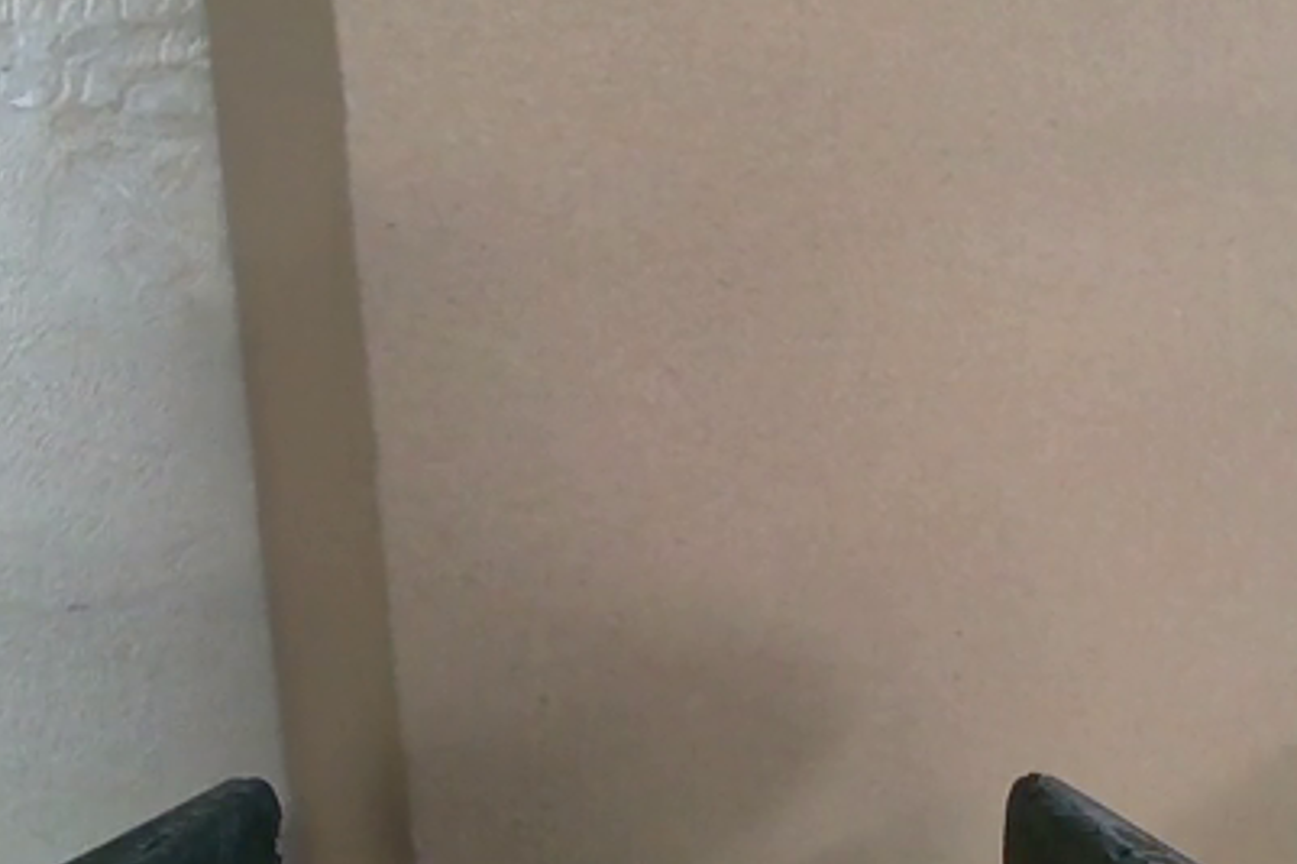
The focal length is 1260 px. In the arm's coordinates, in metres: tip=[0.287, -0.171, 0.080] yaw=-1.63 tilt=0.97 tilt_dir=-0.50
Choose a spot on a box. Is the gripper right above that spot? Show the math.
Box: at (790, 224)
Spot straight below the gripper: (596, 799)
Error right in the image ≈ 0.026 m
Error up in the image ≈ 0.075 m
Image right, in the arm's axes = (cos(yaw), sin(yaw)) = (cos(-1.63), sin(-1.63)) = (-0.059, -0.998)
Image up, in the arm's axes = (-sin(yaw), cos(yaw)) = (0.998, -0.059)
Move = error right · image right + error up · image up = 0.026 · (-0.059, -0.998) + 0.075 · (0.998, -0.059) = (0.073, -0.030) m
Goal = tip + move = (0.287, -0.171) + (0.073, -0.030) = (0.360, -0.201) m
Distance to move = √(0.073² + (-0.030)²) = 0.079 m
Lined up (within 0.02 m)? 0.079 ≥ 0.02, so no
